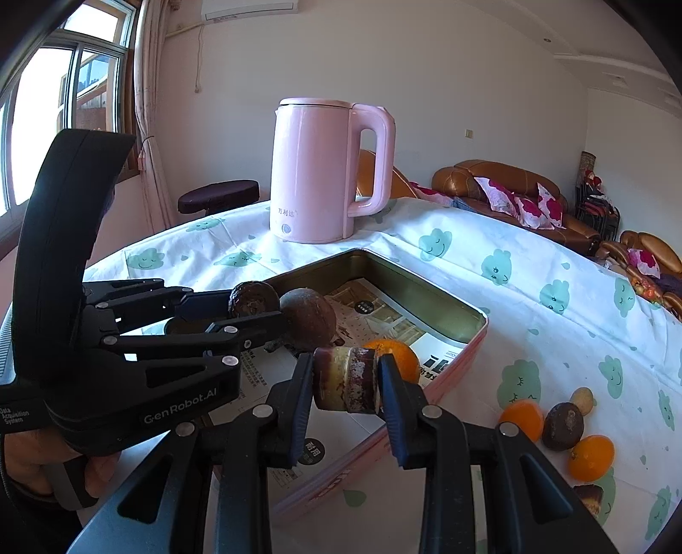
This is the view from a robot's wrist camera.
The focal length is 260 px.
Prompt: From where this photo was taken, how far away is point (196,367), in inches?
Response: About 3.4 in.

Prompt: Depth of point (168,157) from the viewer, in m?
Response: Close to 1.601 m.

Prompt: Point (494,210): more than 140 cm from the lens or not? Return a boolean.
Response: True

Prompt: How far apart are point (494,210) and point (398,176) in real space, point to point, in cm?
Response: They're about 115.1 cm apart.

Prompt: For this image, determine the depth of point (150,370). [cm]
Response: I'd say 7.3 cm.

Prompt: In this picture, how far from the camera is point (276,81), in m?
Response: 1.527 m, roughly.

